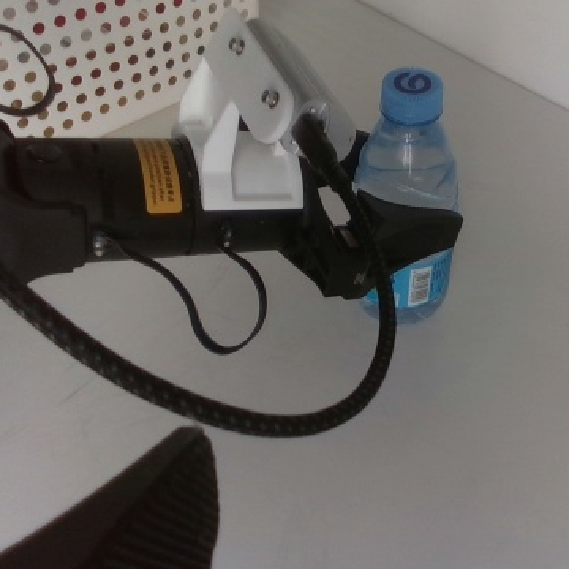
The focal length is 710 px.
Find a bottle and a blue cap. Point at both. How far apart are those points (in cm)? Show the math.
Bottle: pixel (406, 174), depth ≈ 38.7 cm
Blue cap: pixel (413, 86), depth ≈ 37.1 cm
Gap across the image ≈ 4.3 cm
Depth gap = 38.7 − 37.1 = 1.6 cm
Straight-line distance = √(gap across the image² + depth gap²) = √(4.3² + 1.6²) = 4.6 cm
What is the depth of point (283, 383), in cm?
44.4
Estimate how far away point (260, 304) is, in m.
0.487
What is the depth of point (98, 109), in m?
0.566
